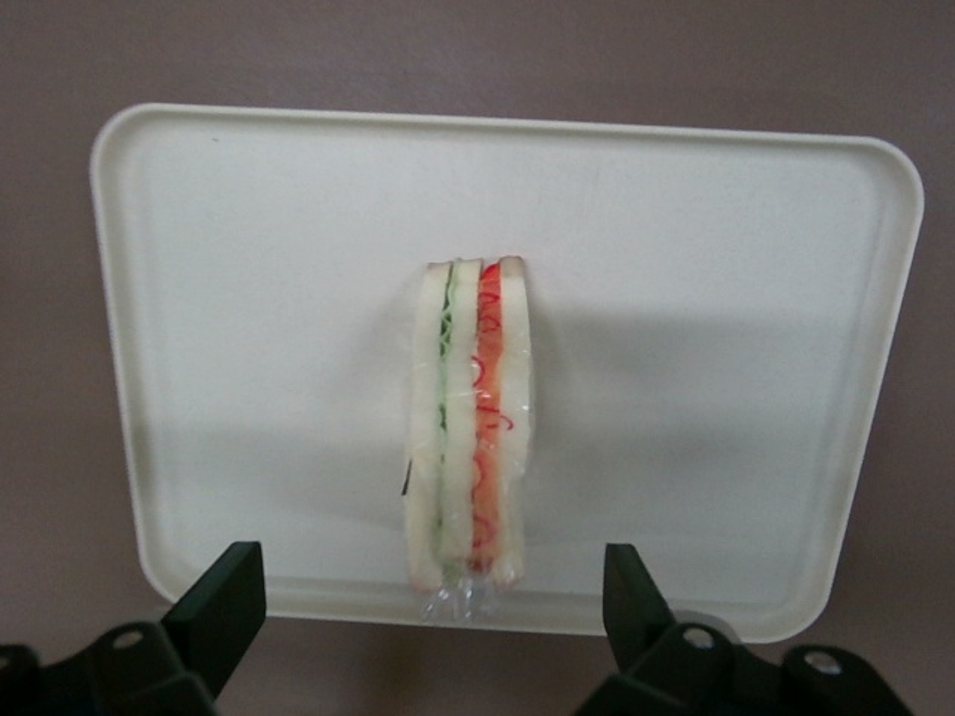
Tell me how the hand must move, in its own frame, to be at the sandwich at pixel <470, 424>. [mm] Write numbers in words. right: eight millimetres, up: twenty-one millimetres, forward: fifty-eight millimetres
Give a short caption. Wrapped sandwich on a cream tray
Test item: indicate whether the cream tray at pixel <254, 299> is located left or right of the gripper. left
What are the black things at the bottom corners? They are the fingers of a gripper.
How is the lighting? The lighting is somewhat dim, with soft shadows across the scene.
